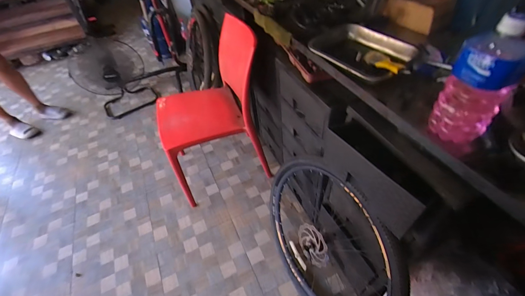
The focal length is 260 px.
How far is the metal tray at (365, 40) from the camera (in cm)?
69.1
